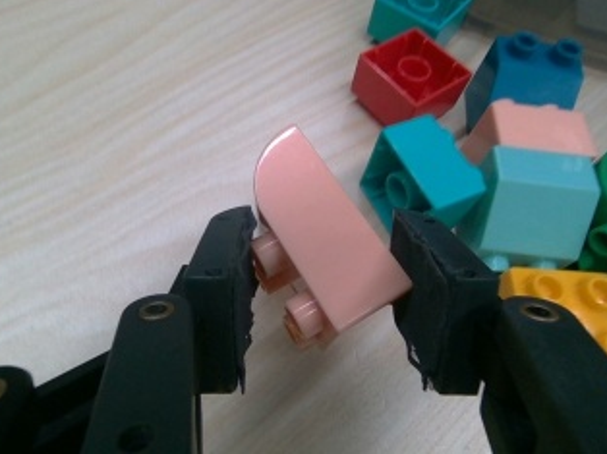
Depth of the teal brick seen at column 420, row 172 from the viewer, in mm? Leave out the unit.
125

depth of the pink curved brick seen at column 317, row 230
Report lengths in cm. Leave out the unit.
9.2

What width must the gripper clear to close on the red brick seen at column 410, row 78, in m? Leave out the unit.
0.040

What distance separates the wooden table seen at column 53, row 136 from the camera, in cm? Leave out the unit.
16.2

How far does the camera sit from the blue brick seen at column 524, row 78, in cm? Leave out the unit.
15.5

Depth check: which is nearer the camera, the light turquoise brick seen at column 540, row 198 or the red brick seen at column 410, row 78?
light turquoise brick

